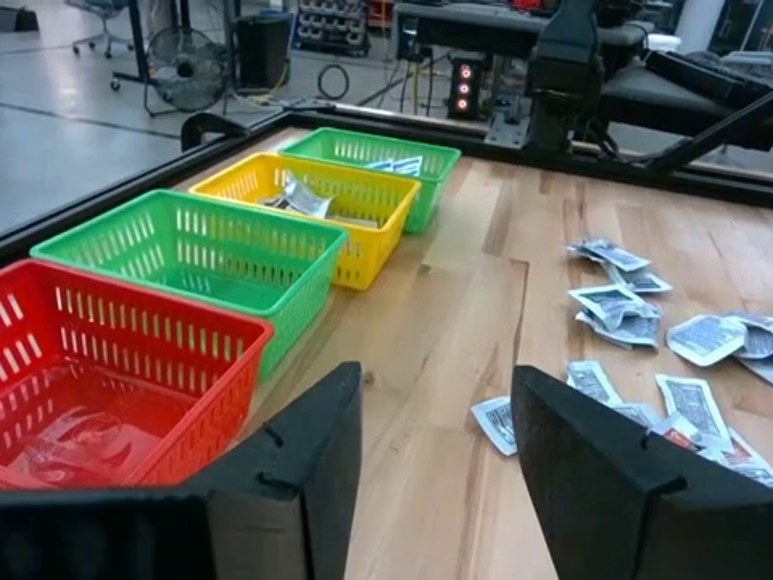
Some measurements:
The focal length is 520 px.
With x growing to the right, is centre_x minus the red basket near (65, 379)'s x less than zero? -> No
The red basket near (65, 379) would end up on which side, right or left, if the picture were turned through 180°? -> Right
